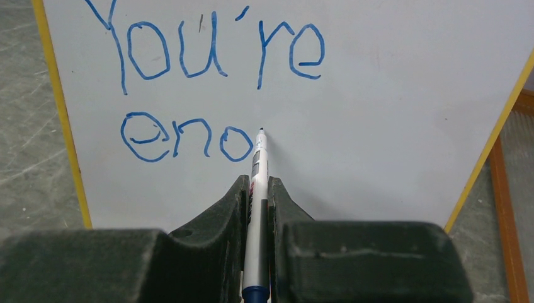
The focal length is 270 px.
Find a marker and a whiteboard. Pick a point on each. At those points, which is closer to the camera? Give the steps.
Marker: pixel (256, 291), depth ≈ 8.9 cm
Whiteboard: pixel (373, 82), depth ≈ 20.4 cm
Depths: 8.9 < 20.4
Closer to the camera: marker
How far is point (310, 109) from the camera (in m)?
0.211
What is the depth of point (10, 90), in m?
0.356
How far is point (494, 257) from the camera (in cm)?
34.8
